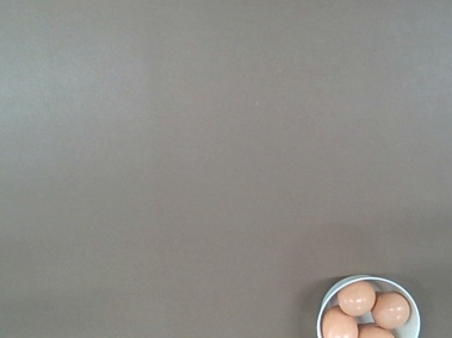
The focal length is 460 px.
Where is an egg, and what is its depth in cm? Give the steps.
Location: (338, 326)
Edge pixels: (322, 330), (358, 330)
Size in pixels = 358 - 322 = 36 px
True size ~ 4.0 cm
Distance = focal length * true size / size in pixels = 460 * 4.0 / 36 = 51.1 cm
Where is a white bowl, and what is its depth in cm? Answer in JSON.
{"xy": [407, 335], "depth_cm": 53.4}
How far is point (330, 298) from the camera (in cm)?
55.4
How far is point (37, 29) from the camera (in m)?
0.53
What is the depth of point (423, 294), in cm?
56.6
